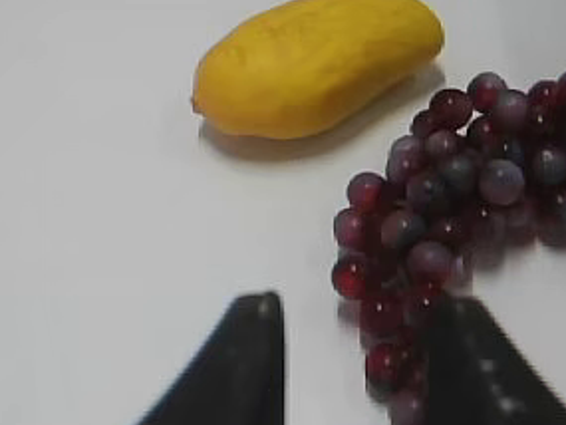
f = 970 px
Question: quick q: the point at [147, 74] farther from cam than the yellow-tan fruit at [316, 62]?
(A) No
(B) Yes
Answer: (B) Yes

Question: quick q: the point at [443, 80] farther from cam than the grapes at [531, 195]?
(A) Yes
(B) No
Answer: (A) Yes

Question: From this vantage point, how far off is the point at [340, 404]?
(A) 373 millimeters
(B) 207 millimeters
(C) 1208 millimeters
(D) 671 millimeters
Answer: (A) 373 millimeters

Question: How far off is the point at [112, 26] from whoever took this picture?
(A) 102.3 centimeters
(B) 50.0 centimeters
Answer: (B) 50.0 centimeters

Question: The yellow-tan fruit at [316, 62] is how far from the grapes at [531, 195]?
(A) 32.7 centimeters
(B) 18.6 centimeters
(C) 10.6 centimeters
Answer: (C) 10.6 centimeters

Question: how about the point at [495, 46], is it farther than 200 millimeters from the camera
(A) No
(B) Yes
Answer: (B) Yes

